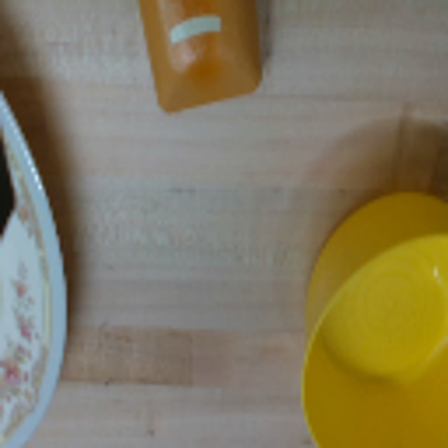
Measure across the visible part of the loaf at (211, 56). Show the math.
True size ≈ 4.5 cm
Opposite edges: (152, 56), (260, 56)
Size in the image = 260 - 152 = 108 px
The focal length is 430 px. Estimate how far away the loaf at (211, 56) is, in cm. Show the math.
Depth = focal length * true size / size in the image = 430 * 4.5 / 108 = 17.9 cm
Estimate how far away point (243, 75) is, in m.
0.184
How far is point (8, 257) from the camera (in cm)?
22.4
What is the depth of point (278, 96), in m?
0.206
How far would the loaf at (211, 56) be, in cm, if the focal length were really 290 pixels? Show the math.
Depth = focal length * true size / size in the image = 290 * 4.5 / 108 = 12.1 cm
